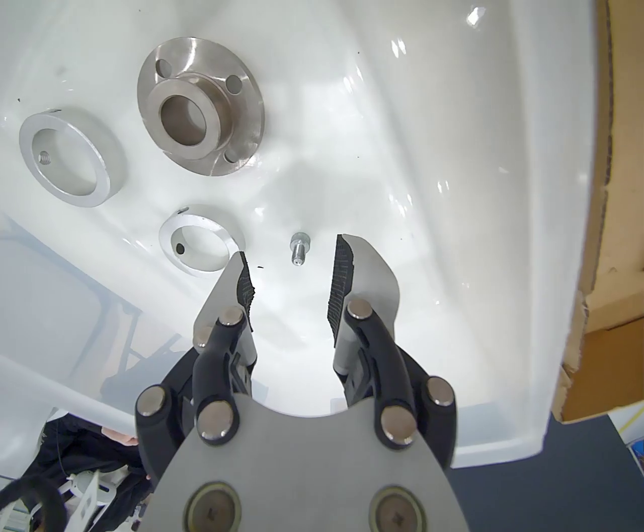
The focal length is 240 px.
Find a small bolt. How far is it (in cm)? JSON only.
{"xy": [299, 248], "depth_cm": 14.8}
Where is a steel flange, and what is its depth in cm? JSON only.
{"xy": [200, 118], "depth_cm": 9.7}
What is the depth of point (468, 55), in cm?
9.0
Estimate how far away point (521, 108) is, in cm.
9.8
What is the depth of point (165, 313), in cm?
22.2
